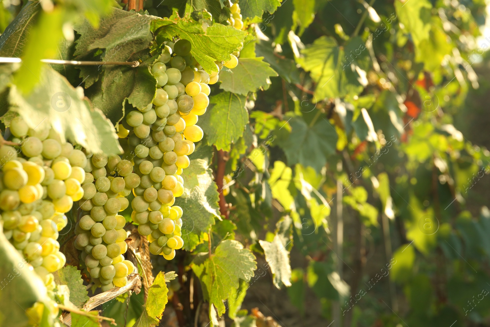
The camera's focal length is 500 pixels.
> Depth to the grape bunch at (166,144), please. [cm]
45 cm
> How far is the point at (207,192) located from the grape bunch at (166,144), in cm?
11 cm
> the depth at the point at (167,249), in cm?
46 cm
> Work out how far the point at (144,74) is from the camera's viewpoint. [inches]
17 in
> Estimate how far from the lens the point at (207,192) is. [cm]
54 cm
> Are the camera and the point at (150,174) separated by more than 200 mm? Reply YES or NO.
YES
